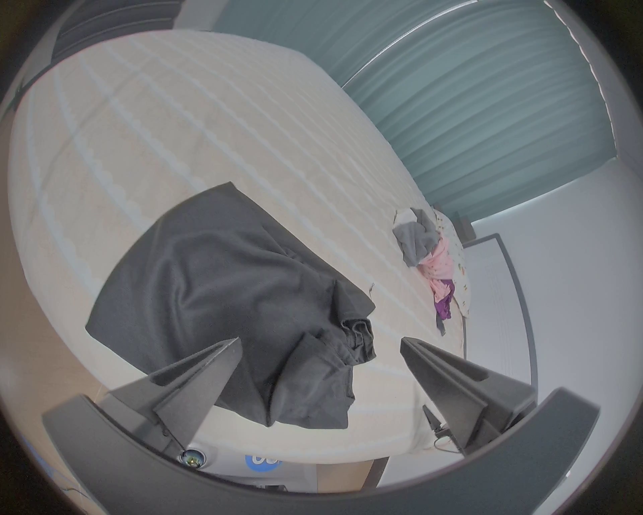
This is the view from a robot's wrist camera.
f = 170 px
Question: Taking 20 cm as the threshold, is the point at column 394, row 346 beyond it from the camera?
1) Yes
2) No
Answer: 1

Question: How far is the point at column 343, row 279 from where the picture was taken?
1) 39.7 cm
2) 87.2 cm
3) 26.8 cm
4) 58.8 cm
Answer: 3

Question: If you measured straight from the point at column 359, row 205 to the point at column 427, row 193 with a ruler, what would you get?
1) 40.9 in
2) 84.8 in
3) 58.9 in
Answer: 3

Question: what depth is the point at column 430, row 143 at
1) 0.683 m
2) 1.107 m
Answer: 2

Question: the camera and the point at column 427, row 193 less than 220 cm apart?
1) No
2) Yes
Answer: 2

